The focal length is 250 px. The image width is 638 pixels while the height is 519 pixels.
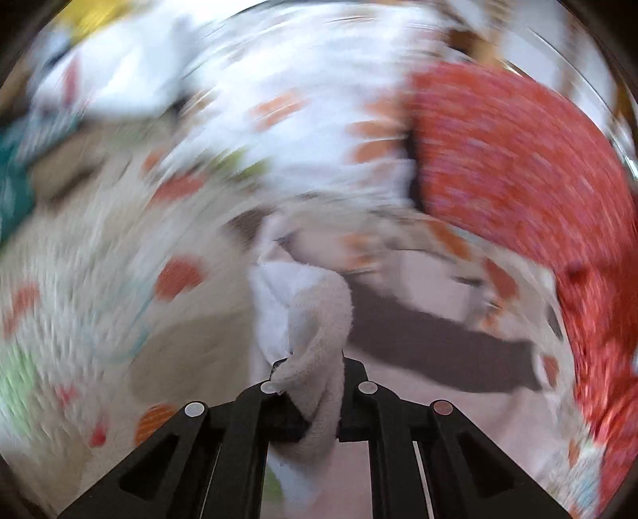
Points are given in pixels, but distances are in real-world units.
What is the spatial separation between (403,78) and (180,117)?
39.7cm

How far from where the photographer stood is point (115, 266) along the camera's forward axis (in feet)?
0.712

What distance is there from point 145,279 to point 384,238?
0.304 meters

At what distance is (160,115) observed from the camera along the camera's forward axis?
44.9cm

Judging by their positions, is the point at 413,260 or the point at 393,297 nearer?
the point at 393,297

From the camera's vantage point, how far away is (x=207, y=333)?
198 millimetres

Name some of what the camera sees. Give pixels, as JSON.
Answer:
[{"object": "small garment", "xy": [315, 319]}, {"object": "broad dark brown band", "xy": [439, 343]}]

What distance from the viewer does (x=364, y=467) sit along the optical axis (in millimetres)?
139

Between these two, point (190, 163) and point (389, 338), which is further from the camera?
point (190, 163)

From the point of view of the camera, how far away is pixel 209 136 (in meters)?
0.342

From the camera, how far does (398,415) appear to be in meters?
0.061

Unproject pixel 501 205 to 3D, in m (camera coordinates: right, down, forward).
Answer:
(0.378, -0.142, 0.377)

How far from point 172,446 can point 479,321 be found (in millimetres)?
322

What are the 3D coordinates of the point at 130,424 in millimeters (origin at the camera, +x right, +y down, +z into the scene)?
(-143, 116, 122)

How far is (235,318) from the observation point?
214 millimetres

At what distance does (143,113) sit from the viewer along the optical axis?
0.417 meters

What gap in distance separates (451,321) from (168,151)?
502mm

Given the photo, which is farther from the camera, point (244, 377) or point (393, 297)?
point (393, 297)
